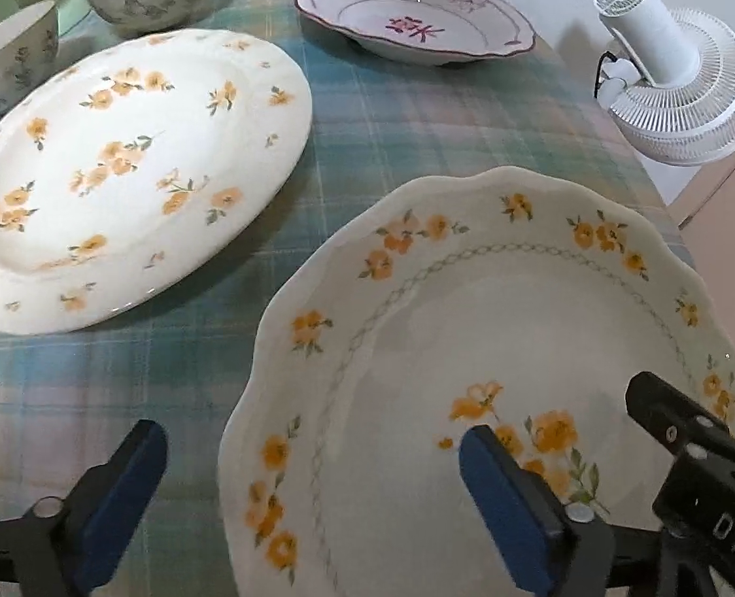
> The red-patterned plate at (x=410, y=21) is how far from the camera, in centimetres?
approximately 26.6 centimetres
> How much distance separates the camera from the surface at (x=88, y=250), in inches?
approximately 5.6 inches
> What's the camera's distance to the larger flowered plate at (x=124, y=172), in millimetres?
approximately 168 millimetres
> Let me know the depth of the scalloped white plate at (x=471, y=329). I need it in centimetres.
approximately 15.0 centimetres
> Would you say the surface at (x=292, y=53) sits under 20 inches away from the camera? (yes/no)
yes
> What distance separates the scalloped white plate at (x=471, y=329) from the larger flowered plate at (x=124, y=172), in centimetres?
approximately 17.8 centimetres
